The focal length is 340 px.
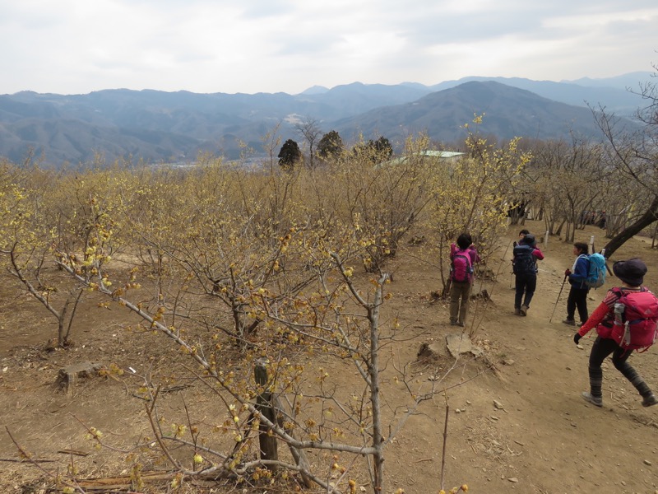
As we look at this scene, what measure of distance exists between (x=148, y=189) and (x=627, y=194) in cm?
1983

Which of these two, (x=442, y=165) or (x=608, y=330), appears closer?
(x=608, y=330)

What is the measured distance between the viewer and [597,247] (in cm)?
1586

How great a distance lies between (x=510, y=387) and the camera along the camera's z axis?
5.31 m

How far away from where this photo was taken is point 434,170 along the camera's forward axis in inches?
524

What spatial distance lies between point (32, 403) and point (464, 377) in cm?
670

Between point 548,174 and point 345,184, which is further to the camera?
point 548,174

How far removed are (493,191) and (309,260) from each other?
758 centimetres

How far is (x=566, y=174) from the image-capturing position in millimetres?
16453

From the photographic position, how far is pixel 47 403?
5188 millimetres

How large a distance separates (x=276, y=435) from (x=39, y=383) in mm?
5766

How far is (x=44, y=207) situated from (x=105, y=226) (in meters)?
11.8

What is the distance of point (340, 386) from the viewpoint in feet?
17.6

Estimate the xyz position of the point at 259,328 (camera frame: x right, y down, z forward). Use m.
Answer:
(-1.42, 1.66, 6.98)

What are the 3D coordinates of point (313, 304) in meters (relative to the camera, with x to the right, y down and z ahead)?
(-0.12, 0.44, 2.64)

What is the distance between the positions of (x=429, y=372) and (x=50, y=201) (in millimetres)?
16126

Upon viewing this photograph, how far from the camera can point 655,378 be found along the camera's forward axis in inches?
216

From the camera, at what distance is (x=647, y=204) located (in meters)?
14.6

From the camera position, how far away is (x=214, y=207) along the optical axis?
341 inches

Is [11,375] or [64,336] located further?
[64,336]

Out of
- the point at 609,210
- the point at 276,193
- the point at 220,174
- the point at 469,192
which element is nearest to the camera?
the point at 469,192

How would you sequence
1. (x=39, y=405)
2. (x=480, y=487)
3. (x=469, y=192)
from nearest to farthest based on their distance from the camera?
(x=480, y=487) → (x=39, y=405) → (x=469, y=192)

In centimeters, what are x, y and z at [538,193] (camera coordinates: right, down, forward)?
(1138, -293, 1855)
